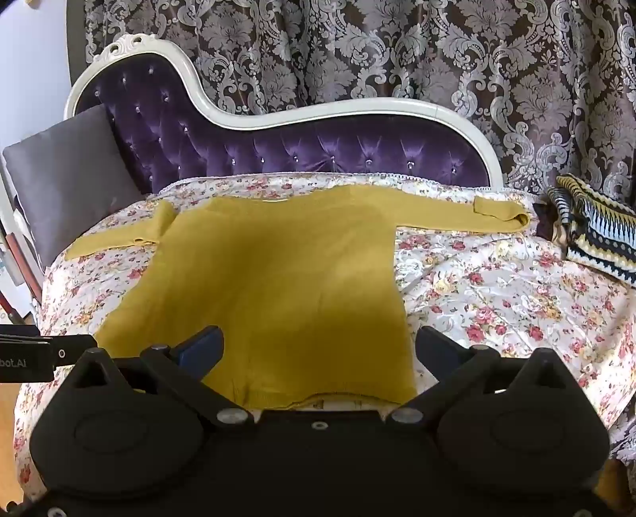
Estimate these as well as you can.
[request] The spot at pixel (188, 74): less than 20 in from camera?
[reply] No.
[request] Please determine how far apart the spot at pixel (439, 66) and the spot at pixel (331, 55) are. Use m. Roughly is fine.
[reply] 0.24 m.
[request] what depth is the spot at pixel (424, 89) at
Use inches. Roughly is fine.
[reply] 22 in.
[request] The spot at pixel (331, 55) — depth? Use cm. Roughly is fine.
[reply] 55 cm.
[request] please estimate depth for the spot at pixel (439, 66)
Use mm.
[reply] 500 mm.
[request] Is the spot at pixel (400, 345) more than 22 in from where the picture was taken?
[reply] No.
